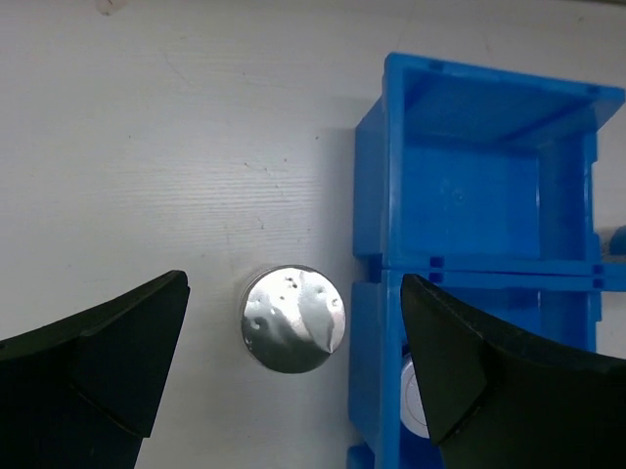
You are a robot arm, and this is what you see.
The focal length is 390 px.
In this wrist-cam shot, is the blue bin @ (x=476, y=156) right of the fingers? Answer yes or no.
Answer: Yes.
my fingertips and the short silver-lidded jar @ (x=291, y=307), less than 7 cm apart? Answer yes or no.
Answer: Yes.
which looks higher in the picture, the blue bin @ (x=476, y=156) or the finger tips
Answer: The blue bin @ (x=476, y=156).
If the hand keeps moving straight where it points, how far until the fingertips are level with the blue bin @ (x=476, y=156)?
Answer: 23.8 cm.
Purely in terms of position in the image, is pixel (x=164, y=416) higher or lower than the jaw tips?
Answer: Lower.
